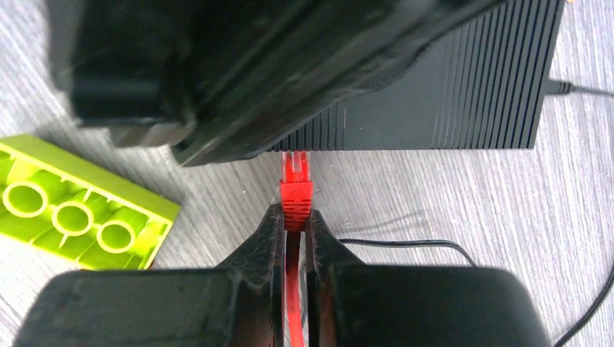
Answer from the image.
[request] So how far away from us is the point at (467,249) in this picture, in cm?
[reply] 17.9 cm
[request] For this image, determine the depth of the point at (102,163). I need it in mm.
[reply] 130 mm
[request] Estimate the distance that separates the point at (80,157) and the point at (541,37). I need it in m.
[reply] 0.191 m
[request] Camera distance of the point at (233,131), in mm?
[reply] 45 mm
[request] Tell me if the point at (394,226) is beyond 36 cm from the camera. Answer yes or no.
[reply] no
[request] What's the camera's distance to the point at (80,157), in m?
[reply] 0.128 m
